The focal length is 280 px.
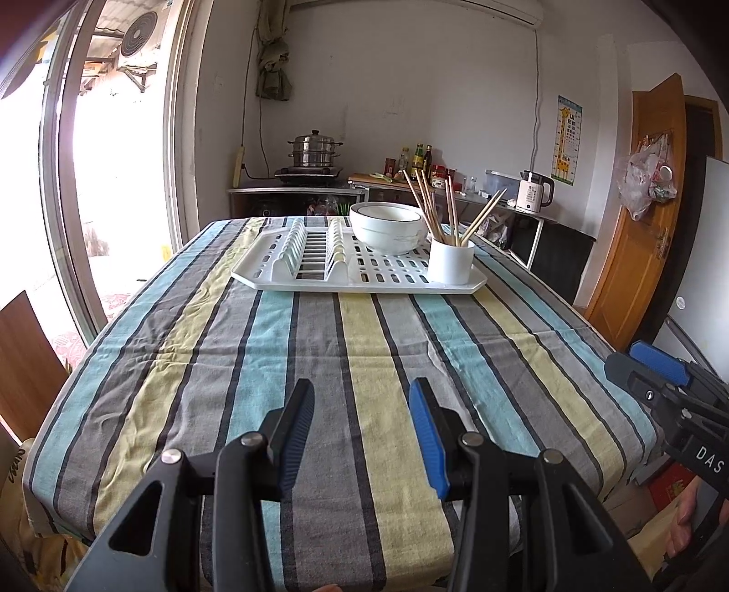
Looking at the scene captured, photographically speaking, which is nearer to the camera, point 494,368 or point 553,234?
point 494,368

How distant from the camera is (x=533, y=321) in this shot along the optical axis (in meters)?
0.360

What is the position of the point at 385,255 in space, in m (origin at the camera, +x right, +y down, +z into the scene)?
(0.046, -0.105, 0.503)

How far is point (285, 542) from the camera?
0.120m

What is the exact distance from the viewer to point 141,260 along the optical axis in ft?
4.897

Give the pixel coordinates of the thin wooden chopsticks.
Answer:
[454, 218]

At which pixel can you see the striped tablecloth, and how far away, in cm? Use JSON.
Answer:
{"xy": [319, 346], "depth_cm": 28.1}

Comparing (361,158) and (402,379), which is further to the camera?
(361,158)

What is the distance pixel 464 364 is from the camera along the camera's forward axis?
0.899 feet

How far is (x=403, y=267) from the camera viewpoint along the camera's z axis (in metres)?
0.457

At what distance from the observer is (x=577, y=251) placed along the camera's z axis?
5.154ft

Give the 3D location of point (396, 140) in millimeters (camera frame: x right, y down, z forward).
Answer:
(231, -1098, 1527)

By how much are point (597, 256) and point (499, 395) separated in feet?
7.238

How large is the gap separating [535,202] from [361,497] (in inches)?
63.28

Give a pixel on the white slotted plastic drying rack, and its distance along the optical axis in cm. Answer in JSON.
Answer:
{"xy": [283, 279], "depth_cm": 37.2}

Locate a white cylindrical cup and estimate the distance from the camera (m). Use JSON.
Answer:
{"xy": [450, 260], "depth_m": 0.386}

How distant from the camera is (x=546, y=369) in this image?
272 millimetres

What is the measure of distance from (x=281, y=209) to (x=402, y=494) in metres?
1.588

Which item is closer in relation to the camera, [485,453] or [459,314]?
[485,453]

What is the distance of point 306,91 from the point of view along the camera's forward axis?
4.472ft

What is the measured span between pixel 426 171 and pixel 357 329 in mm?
1614
